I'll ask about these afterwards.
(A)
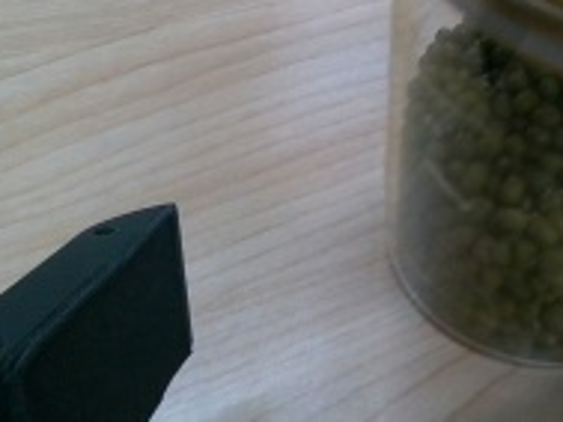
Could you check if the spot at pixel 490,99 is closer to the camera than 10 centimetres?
Yes
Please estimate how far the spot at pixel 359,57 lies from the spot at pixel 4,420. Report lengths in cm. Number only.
13.1
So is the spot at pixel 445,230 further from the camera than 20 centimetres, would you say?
No
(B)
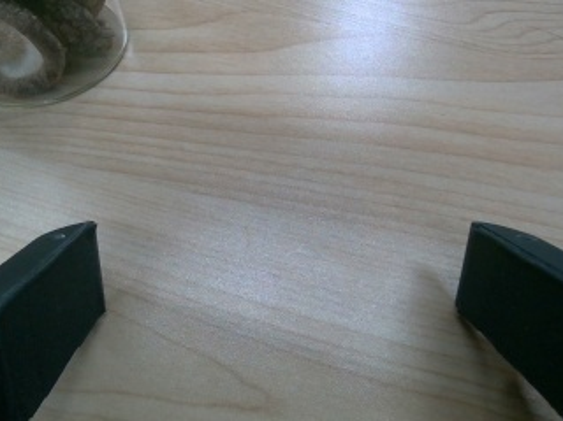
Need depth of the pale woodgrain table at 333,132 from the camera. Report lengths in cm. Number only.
12.6
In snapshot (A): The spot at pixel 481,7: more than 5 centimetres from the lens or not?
Yes
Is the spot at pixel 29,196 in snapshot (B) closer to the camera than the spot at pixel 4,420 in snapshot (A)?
No
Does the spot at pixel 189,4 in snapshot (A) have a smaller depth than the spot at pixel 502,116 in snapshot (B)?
No
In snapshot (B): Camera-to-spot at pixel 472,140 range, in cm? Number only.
12.9
